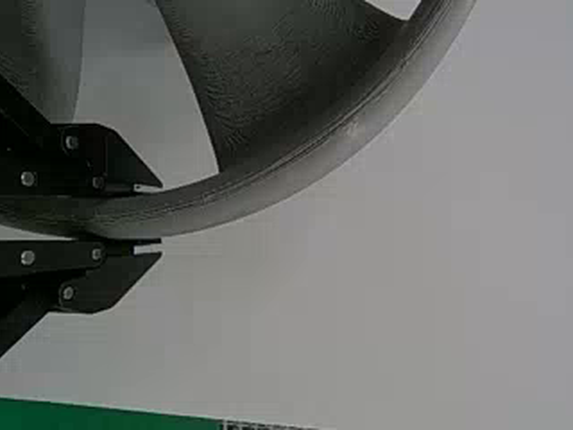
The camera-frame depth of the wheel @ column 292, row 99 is 13.5 cm.
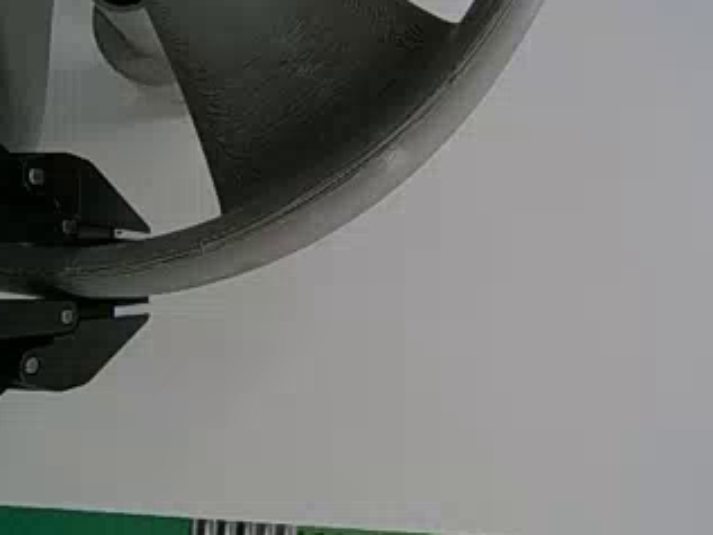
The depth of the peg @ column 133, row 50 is 24.1 cm.
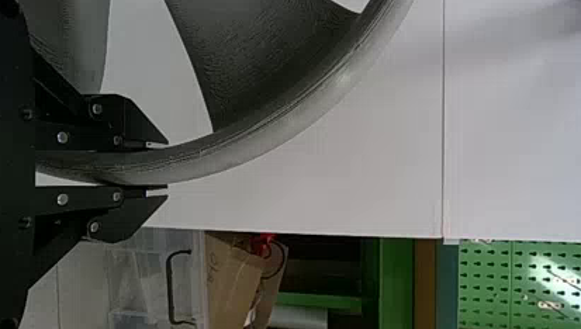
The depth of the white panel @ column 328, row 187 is 42.7 cm.
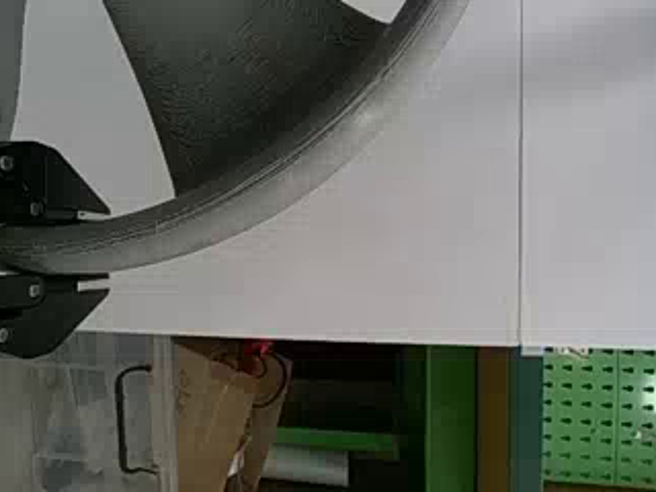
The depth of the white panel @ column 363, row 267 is 43.1 cm.
